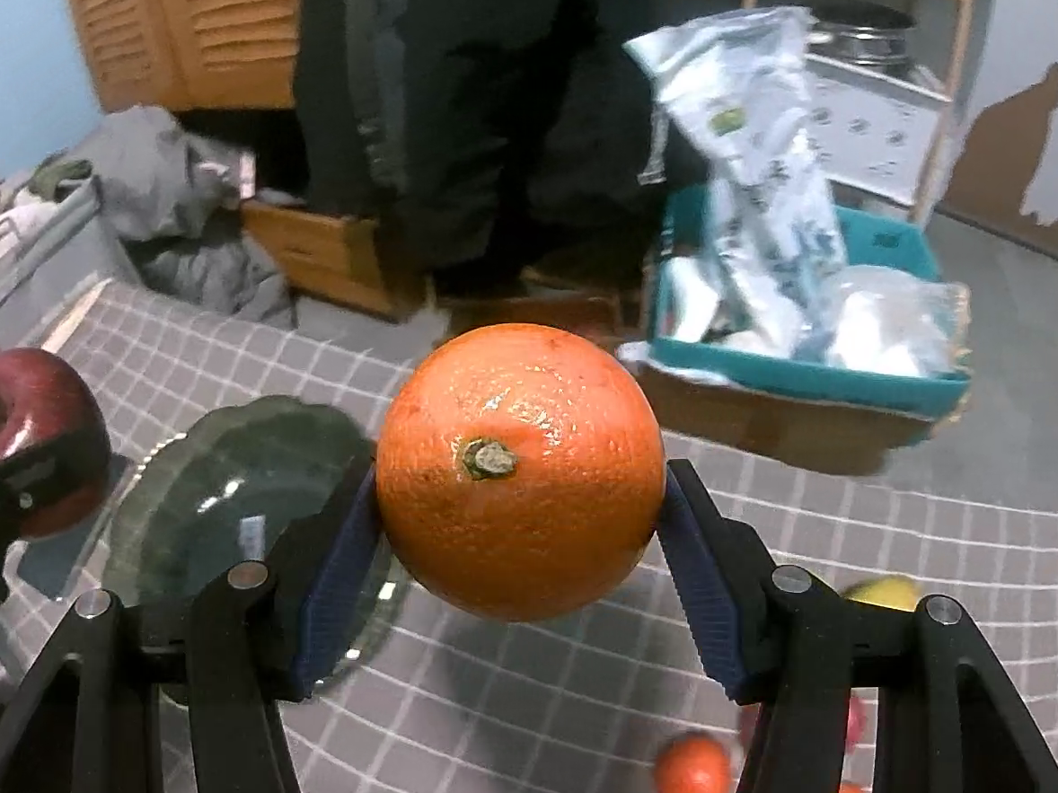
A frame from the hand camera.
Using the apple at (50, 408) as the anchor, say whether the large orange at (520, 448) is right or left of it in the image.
right
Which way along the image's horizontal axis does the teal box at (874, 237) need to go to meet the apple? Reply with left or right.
left
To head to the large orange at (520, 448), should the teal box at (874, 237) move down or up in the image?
down
